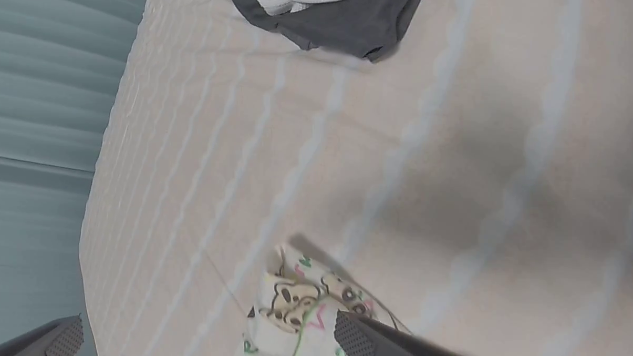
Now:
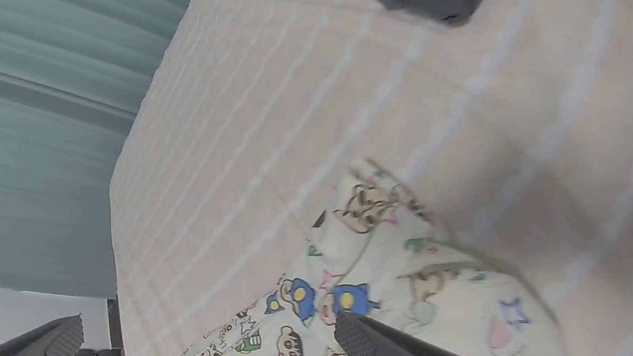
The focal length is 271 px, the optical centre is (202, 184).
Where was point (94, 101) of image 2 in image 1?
[52, 166]
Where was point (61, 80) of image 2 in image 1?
[16, 150]
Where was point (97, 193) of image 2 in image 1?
[71, 257]
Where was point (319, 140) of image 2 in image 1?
[248, 213]
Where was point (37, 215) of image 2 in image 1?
[13, 287]
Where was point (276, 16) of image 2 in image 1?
[198, 69]
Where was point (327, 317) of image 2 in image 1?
out of view
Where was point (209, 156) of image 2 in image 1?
[155, 226]
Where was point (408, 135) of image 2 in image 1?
[337, 205]
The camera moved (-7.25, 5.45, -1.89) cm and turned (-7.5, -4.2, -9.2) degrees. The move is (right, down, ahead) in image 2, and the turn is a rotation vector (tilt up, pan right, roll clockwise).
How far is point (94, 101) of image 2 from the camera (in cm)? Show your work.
Match in image 1: (52, 166)
Lens distortion: too large to triangulate
Depth by eye ≈ 128.6 cm
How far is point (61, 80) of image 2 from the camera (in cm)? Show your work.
Match in image 1: (16, 150)
Lens distortion: too large to triangulate
Depth by eye ≈ 117.3 cm
